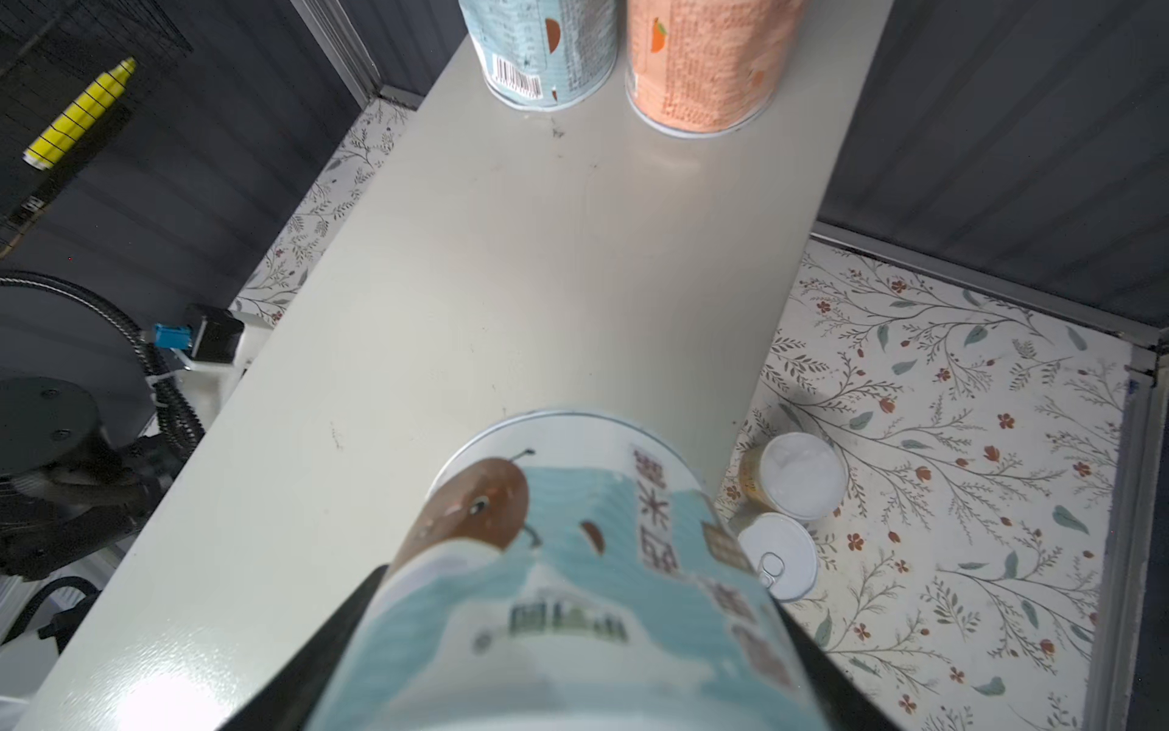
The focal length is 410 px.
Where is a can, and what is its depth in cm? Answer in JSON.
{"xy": [545, 44], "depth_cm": 18.2}
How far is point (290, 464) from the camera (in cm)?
17.8
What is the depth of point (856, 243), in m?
0.543
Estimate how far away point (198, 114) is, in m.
0.570
